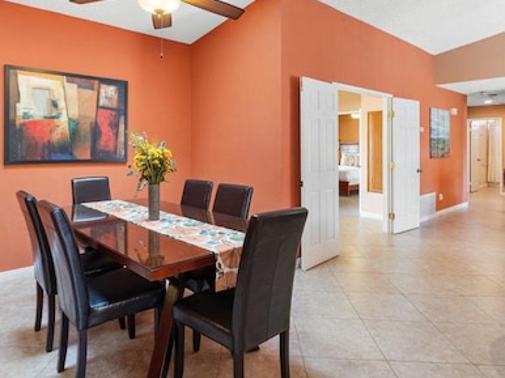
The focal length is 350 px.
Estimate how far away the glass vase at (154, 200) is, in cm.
256.4
